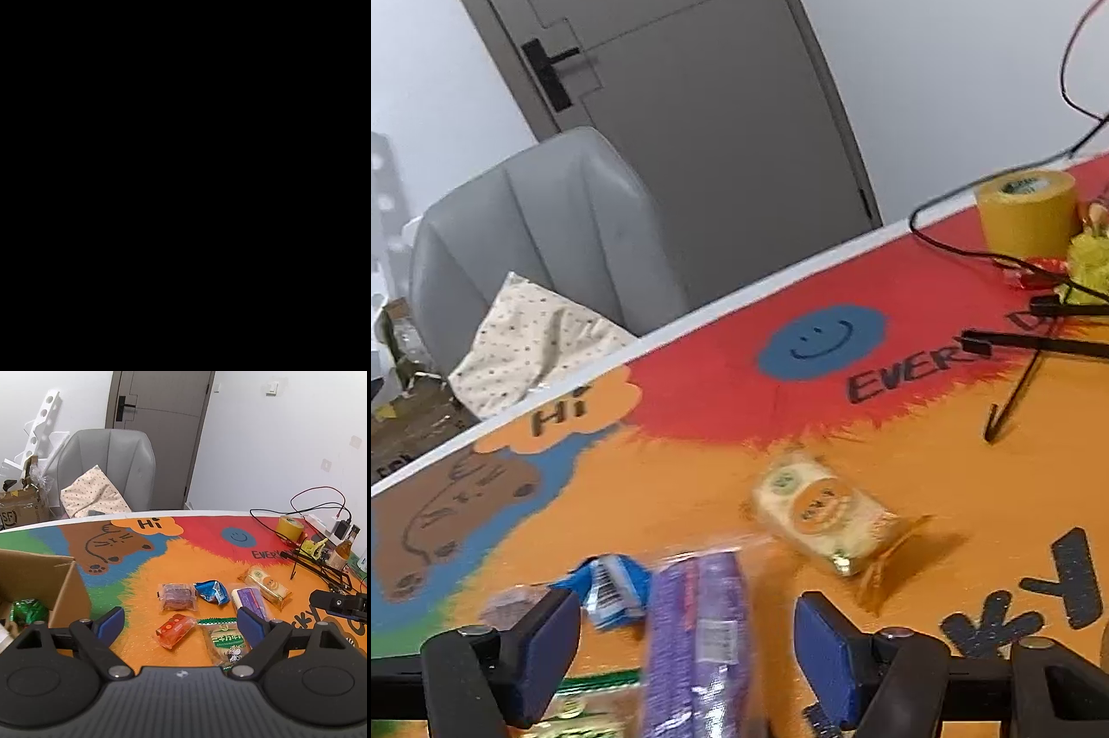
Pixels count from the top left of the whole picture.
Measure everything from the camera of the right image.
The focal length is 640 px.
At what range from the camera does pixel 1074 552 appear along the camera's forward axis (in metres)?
0.243

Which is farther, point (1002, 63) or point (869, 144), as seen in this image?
point (869, 144)

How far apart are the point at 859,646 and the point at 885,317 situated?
37.8cm

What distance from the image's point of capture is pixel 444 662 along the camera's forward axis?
0.254 ft

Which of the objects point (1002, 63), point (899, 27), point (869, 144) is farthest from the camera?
point (869, 144)

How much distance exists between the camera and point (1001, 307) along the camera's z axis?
16.19 inches

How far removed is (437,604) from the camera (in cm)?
36.8

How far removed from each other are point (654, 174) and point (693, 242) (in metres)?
0.257

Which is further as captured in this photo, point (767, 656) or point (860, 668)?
point (767, 656)

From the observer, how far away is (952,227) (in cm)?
53.6

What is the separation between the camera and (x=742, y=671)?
0.228 metres

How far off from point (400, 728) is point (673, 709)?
19.8 cm

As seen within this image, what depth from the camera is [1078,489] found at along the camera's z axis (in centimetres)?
26.8

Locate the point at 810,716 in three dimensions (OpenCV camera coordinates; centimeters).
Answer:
(3.0, 13.5, 22.6)

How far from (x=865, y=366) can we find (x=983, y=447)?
0.116m

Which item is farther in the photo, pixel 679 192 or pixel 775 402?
pixel 679 192

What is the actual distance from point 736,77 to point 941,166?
0.723 m

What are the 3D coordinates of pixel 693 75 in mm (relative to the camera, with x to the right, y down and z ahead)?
(-121, -880, 1786)

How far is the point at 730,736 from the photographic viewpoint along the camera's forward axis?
201 millimetres

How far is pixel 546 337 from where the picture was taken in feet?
3.402

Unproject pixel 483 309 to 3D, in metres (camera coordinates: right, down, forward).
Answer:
(-0.444, -0.112, 1.066)

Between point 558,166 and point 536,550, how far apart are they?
815 mm

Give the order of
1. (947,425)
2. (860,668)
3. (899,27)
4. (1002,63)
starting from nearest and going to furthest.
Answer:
1. (860,668)
2. (947,425)
3. (1002,63)
4. (899,27)
